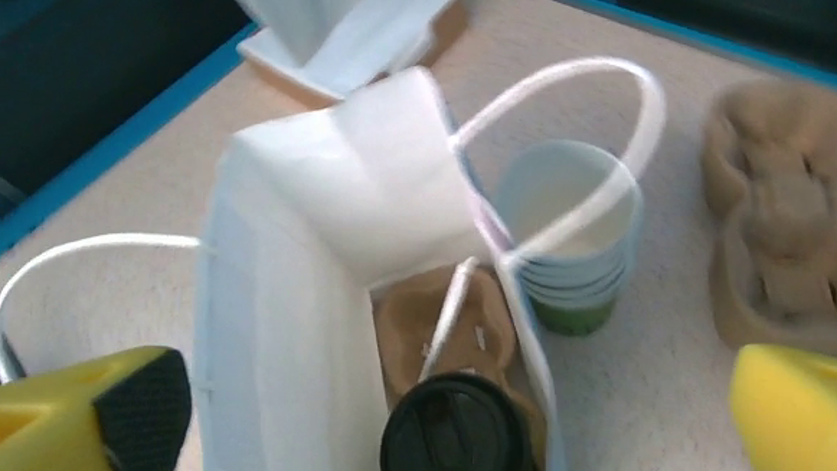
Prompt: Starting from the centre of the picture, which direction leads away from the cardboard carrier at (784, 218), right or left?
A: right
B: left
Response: B

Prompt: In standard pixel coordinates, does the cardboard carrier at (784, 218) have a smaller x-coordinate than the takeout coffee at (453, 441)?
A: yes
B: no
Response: B

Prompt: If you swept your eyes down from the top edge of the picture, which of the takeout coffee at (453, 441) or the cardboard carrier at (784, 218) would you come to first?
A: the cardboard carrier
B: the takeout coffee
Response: A

